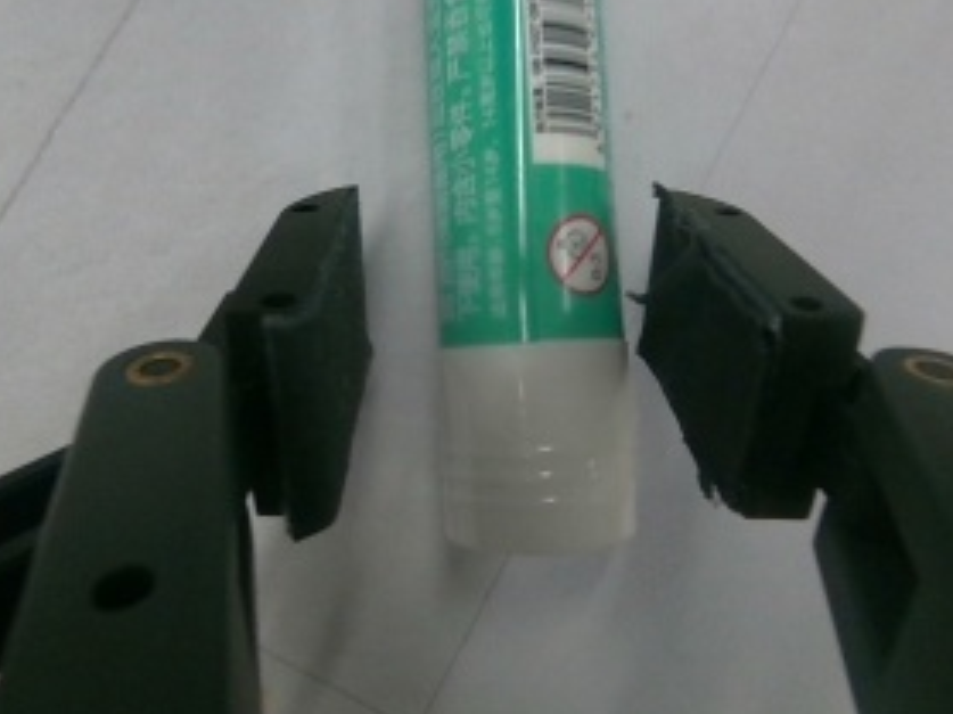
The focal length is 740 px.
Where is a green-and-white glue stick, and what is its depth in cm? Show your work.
Location: (520, 220)
Edges: (434, 235), (612, 228)
Apparent size = sqrt((612 - 434)^2 + (235 - 228)^2) = 178 px
Physical size ≈ 2.3 cm
Distance = focal length * physical size / apparent size = 740 * 2.3 / 178 = 9.6 cm
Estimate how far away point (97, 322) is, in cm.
11.2
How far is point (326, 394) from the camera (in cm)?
7.9
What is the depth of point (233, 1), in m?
0.12
